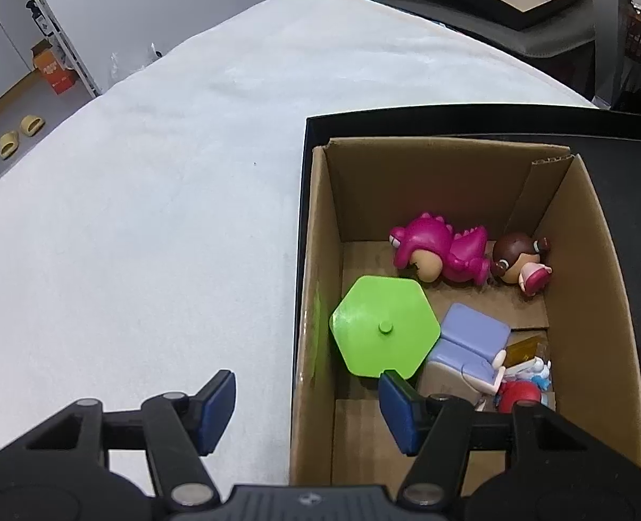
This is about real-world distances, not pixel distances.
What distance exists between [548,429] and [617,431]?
4.15 inches

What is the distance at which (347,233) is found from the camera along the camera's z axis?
10.58 inches

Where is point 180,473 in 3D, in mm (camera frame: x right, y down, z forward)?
(-26, 39, 62)

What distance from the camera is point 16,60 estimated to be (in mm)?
1670

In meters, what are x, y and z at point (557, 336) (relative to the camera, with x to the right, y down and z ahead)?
(0.146, 0.044, 0.209)

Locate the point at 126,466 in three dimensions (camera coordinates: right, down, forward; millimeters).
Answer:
(-136, 143, 226)

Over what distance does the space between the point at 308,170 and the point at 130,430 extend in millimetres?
250

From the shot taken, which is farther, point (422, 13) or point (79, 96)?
point (79, 96)

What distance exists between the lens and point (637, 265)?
24.1 centimetres

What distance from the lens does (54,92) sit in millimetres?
1599

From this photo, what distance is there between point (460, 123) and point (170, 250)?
0.899ft

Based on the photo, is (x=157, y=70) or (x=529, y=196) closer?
(x=529, y=196)

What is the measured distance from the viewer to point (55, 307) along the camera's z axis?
0.314 m

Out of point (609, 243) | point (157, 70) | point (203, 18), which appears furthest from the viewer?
point (203, 18)

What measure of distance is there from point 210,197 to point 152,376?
16.6 centimetres

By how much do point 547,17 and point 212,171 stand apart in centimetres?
58.2

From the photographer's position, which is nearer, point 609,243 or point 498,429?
point 498,429

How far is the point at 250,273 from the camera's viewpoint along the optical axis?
0.968 feet

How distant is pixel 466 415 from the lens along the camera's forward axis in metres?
0.087

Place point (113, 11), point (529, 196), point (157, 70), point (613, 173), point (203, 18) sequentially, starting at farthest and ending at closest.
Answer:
point (203, 18) > point (113, 11) > point (157, 70) > point (613, 173) > point (529, 196)

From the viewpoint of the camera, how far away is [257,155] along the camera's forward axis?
1.195ft

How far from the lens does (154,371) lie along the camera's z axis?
0.866ft

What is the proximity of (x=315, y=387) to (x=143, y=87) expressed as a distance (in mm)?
515
